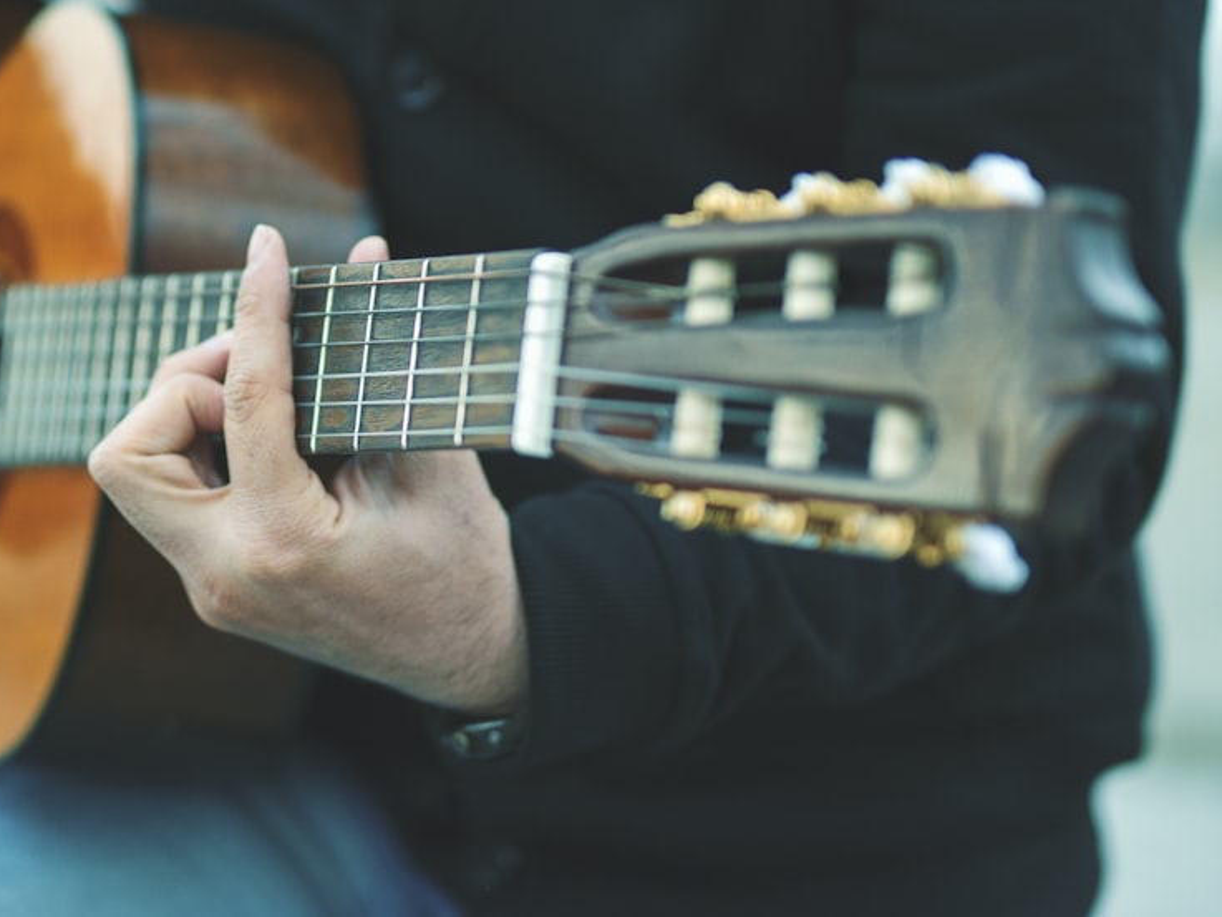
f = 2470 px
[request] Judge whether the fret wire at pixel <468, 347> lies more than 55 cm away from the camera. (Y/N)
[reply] Y
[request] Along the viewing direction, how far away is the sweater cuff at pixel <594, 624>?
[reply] 81.2 cm
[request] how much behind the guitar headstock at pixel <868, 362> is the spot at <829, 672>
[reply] 19.4 cm
